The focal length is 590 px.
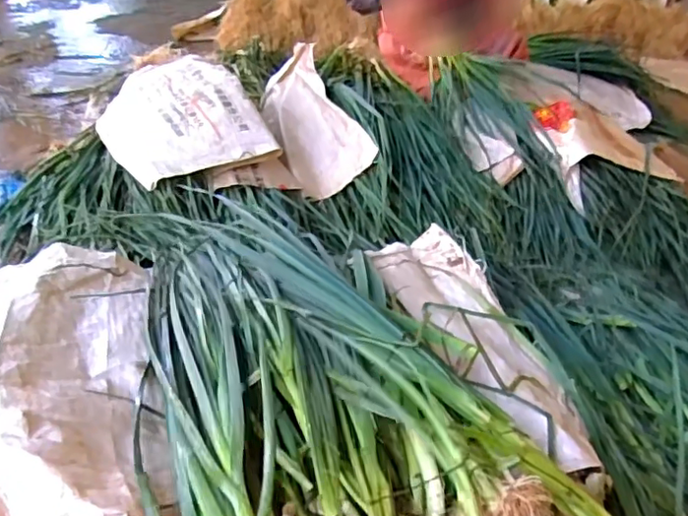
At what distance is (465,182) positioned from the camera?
1406mm

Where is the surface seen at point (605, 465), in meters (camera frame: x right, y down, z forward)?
(0.332, 0.263, 0.755)

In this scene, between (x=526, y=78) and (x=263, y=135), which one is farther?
(x=526, y=78)

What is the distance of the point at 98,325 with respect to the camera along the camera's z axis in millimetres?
747

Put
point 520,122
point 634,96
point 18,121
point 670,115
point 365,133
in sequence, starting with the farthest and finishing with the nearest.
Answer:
point 670,115 > point 634,96 > point 18,121 > point 520,122 > point 365,133

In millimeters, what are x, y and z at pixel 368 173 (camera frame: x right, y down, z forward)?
(56, -191, 1349)

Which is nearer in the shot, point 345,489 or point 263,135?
point 345,489

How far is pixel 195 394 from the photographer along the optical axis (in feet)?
2.06

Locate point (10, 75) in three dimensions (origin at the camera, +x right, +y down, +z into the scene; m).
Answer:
(-1.384, -0.757, 2.444)

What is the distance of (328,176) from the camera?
1389 millimetres

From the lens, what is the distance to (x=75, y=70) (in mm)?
2517

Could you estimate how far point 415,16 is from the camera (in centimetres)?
202.3

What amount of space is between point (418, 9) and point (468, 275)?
133.3 cm

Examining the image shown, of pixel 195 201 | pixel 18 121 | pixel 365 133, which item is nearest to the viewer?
pixel 195 201

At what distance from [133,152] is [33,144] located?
85.3 cm

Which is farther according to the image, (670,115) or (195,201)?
(670,115)

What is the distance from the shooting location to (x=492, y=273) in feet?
4.09

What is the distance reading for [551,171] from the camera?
5.105ft

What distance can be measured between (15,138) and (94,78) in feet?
2.21

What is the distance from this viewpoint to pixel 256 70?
2.19 m

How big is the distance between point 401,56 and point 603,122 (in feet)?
2.43

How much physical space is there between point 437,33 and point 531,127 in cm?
58.6

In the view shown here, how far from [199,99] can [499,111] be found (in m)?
0.85
